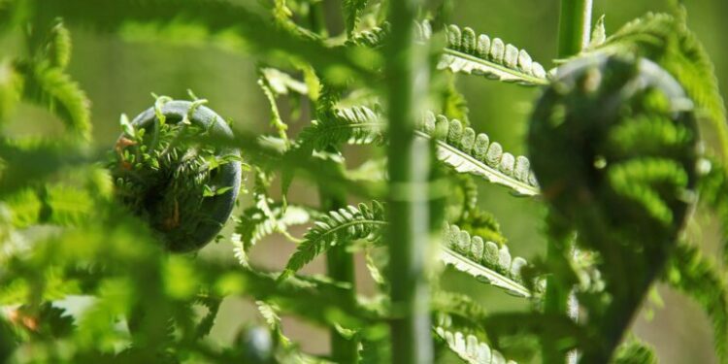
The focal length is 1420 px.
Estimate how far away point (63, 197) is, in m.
0.321
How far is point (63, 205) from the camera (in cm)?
32.3
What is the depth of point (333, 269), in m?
0.424
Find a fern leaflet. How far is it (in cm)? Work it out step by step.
Position in the image: (478, 154)
Endpoints: (421, 123), (538, 188)
Size in the image = sqrt((538 - 421)**2 + (188 - 123)**2) = 134 px
Actual size ~ 3.5 cm
Depth = focal length * actual size / size in the image = 1420 * 3.5 / 134 = 37.1 cm
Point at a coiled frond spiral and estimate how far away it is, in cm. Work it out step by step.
Position in the image: (177, 173)
Endpoints: (157, 99), (200, 247)
Size in the image = sqrt((200 - 157)**2 + (247 - 99)**2) = 154 px
Actual size ~ 4.0 cm
Depth = focal length * actual size / size in the image = 1420 * 4.0 / 154 = 36.9 cm
